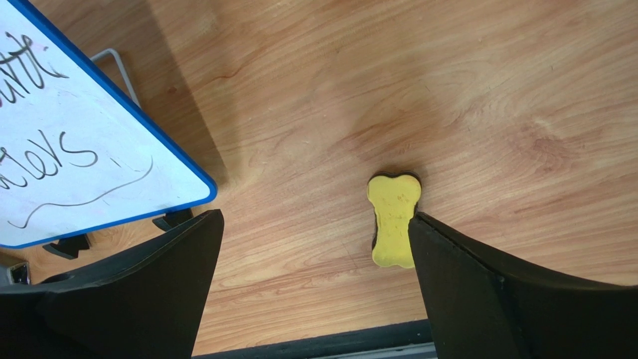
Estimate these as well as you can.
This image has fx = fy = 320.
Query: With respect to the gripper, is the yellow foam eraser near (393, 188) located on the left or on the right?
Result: right
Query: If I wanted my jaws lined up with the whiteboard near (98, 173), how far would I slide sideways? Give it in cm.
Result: 17 left
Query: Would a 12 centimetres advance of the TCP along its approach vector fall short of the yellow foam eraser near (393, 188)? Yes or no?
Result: No
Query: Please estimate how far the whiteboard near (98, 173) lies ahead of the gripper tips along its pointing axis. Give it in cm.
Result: 8
